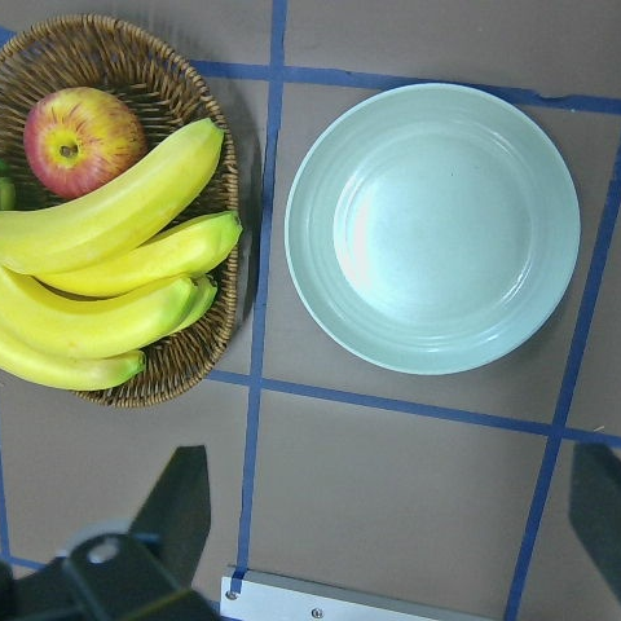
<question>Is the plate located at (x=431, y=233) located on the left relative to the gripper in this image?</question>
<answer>No.</answer>
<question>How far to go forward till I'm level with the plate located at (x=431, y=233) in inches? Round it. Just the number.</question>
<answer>11</answer>
